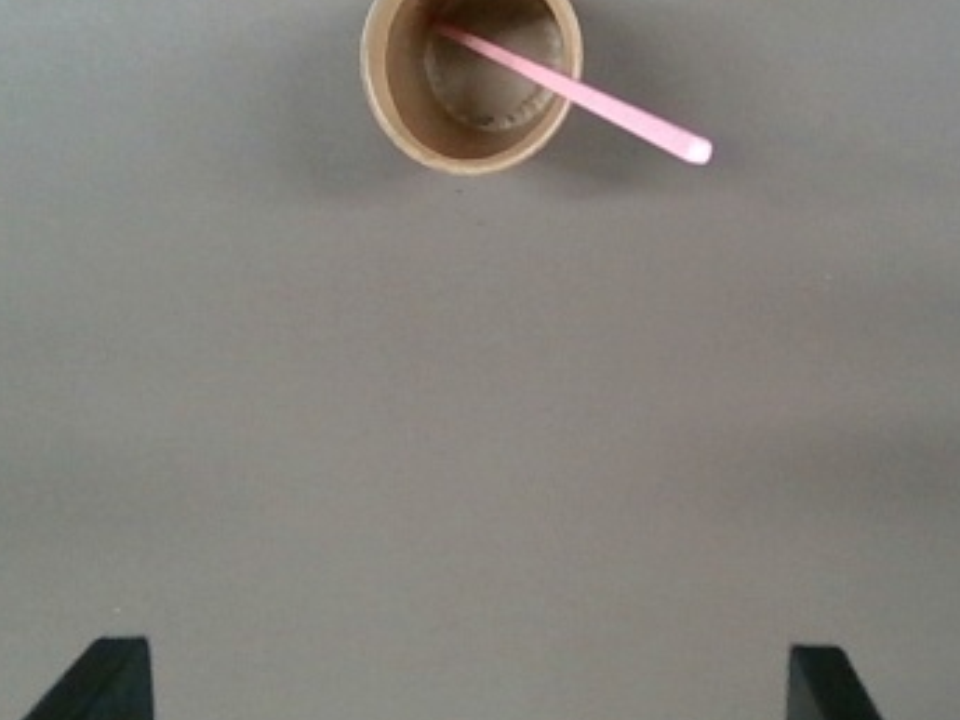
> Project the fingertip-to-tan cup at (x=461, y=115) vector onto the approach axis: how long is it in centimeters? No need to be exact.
36 centimetres
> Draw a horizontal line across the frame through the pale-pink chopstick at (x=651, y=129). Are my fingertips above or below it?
Below
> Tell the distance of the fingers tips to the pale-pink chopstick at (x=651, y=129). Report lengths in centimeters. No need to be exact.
22 centimetres
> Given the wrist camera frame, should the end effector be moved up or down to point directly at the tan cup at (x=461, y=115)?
Up
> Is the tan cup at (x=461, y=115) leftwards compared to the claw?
Yes
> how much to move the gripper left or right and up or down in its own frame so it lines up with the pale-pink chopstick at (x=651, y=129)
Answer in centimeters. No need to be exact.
5 centimetres right, 8 centimetres up
